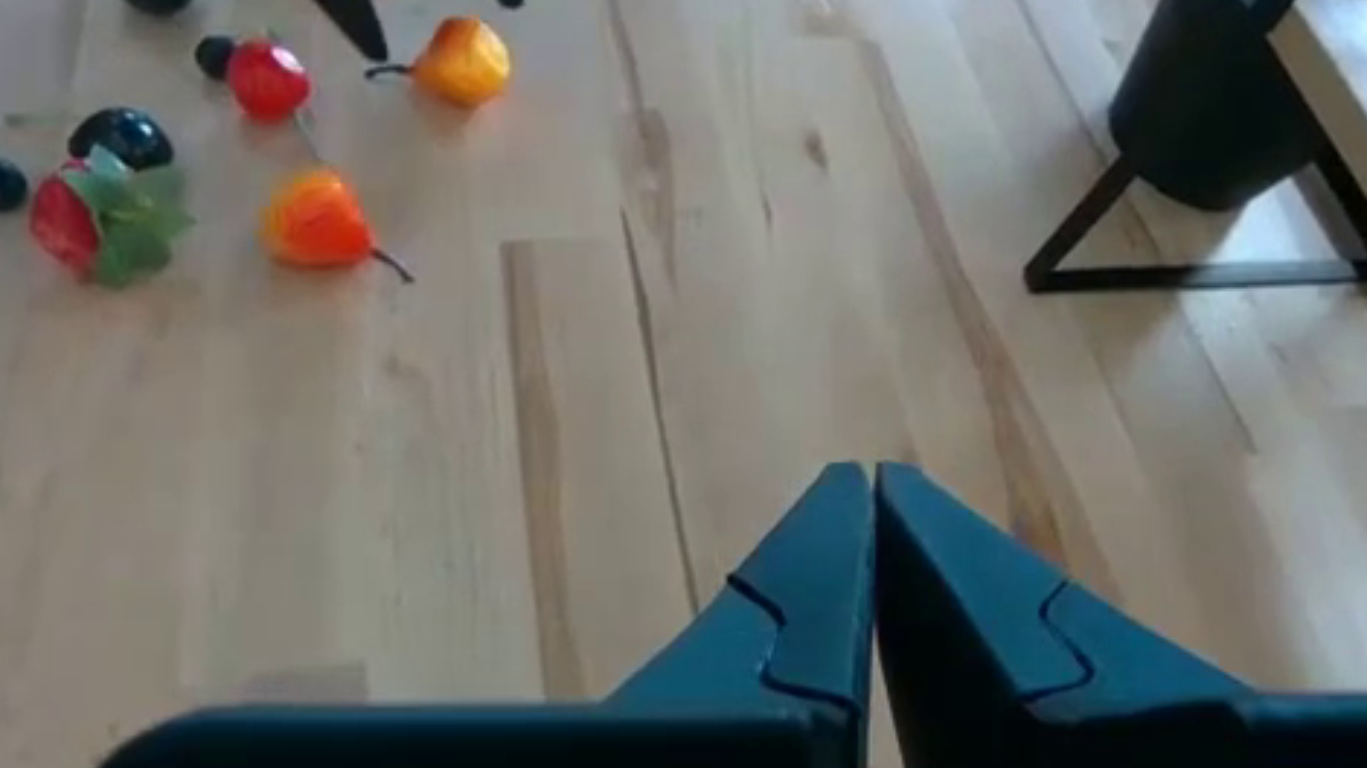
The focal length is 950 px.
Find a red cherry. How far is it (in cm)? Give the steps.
Location: (266, 77)
Endpoints: (242, 104), (293, 52)
Span in the image = √((293 - 242)² + (104 - 52)²) = 73 px
Real span ≈ 2.4 cm
Depth = focal length × real span / span in the image = 950 × 2.4 / 73 = 31.2 cm
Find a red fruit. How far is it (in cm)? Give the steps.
Location: (65, 231)
Endpoints: (52, 177), (73, 267)
Span in the image = √((73 - 52)² + (267 - 177)²) = 92 px
Real span ≈ 2.5 cm
Depth = focal length × real span / span in the image = 950 × 2.5 / 92 = 25.8 cm
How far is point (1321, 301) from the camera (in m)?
0.428
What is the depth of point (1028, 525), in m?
0.323
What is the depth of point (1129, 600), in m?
0.319
